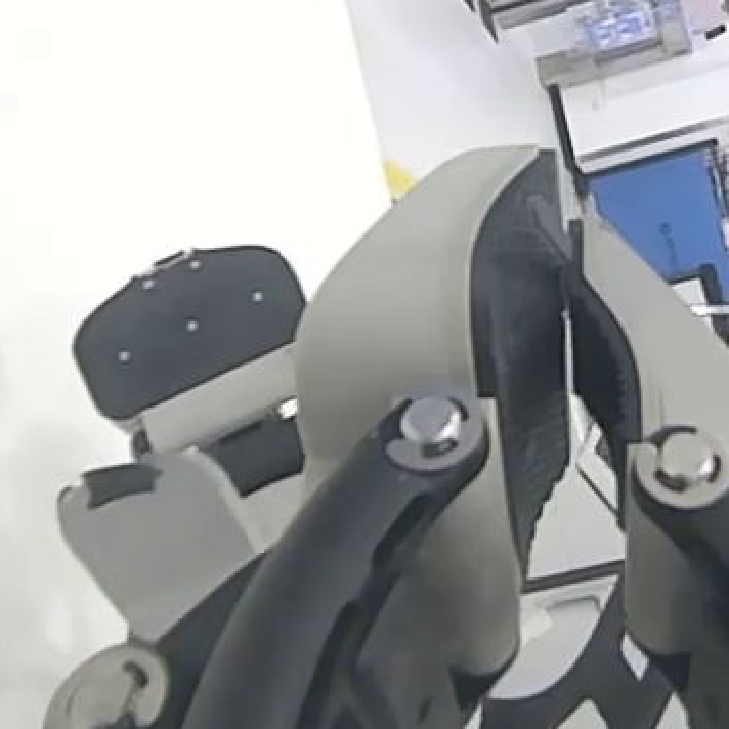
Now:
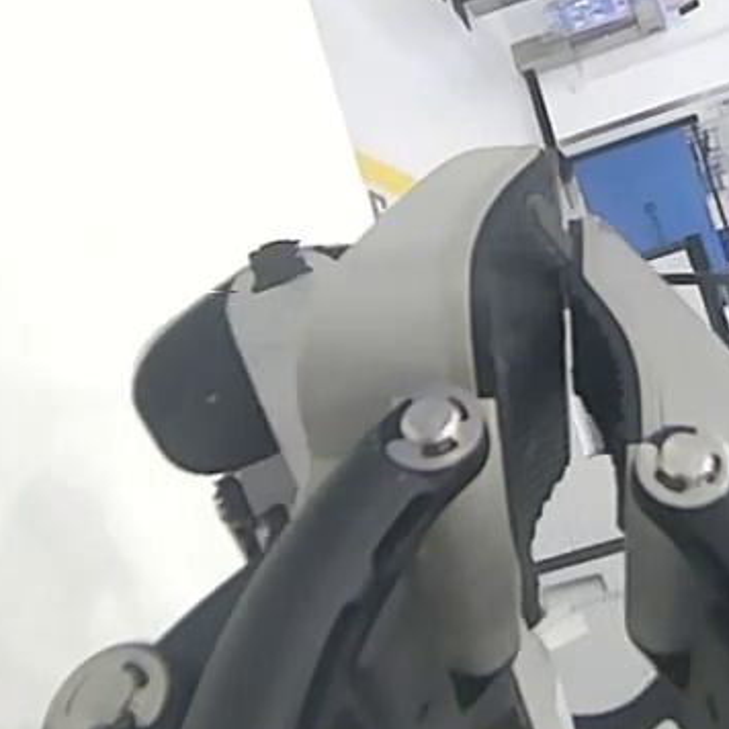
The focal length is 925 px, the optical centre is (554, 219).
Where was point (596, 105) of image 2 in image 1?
[618, 123]
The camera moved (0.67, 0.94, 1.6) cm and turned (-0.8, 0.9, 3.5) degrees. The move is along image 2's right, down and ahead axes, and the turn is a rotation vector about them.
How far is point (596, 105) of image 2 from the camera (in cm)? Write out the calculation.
In image 1: (618, 123)
Lens distortion: small
Corrected for the turn = (618, 123) rotated by (0.8, -0.9, -3.5) degrees = (597, 107)
Shift in y = 107 − 105 = 2 px, too small to triangulate
Depth ≈ 405.0 cm
